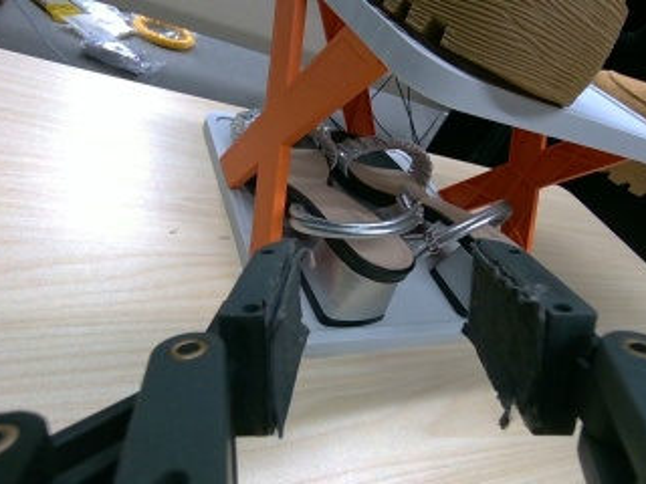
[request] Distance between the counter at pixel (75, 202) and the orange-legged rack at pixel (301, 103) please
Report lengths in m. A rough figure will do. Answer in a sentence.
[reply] The Euclidean distance from the counter at pixel (75, 202) to the orange-legged rack at pixel (301, 103) measures 0.15 metres.
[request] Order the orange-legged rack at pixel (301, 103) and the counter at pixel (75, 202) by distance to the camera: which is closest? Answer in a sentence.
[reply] Of the orange-legged rack at pixel (301, 103) and the counter at pixel (75, 202), the camera is closer to the orange-legged rack.
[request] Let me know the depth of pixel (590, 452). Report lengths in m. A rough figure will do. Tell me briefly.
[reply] Pixel (590, 452) lies at roughly 0.06 metres from the camera.
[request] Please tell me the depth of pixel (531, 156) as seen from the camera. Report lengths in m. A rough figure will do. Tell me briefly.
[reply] From the lens, pixel (531, 156) is about 0.36 metres away.
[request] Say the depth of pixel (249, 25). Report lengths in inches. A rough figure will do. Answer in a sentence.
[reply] From where the picture was taken, pixel (249, 25) is about 58 inches away.
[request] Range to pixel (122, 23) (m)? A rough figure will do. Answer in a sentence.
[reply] Relative to the camera, pixel (122, 23) sits at a depth of 1.98 metres.
